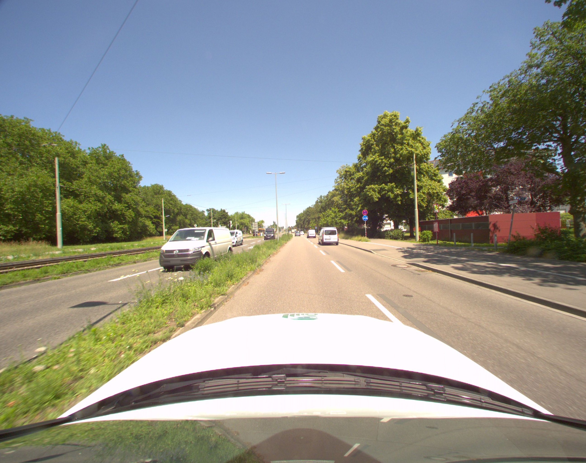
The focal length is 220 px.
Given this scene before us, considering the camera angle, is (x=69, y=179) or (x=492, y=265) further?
(x=69, y=179)

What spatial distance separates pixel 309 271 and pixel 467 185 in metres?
37.4

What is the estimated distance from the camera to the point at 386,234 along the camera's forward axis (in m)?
28.9

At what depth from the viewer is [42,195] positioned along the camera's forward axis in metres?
31.5

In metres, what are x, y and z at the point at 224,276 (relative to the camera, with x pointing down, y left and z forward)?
(1.23, 1.94, 5.87)

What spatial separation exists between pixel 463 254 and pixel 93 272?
59.0ft

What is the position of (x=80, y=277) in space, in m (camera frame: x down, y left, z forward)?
(1.92, 8.91, 9.01)

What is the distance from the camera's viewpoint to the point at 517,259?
8672mm

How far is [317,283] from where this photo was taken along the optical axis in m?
6.25

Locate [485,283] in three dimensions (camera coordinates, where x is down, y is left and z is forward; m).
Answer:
(1.39, -4.96, 5.76)

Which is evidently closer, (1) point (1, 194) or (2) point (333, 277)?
(2) point (333, 277)

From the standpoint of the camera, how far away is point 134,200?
54236 millimetres

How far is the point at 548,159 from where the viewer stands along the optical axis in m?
9.99

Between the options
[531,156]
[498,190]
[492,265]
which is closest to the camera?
[492,265]

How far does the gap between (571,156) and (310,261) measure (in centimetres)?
1339

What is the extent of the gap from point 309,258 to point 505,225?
1590 centimetres

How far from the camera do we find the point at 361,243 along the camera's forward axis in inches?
881

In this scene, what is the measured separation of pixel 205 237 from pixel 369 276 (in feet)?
26.0

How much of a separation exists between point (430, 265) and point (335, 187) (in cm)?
4659

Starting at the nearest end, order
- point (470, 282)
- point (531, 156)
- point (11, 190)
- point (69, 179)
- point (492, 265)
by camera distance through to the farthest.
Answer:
point (470, 282) → point (492, 265) → point (531, 156) → point (11, 190) → point (69, 179)

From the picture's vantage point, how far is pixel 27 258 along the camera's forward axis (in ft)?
49.4

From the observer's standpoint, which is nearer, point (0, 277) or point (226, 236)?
point (0, 277)

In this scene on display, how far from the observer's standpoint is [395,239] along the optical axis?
25.3 meters
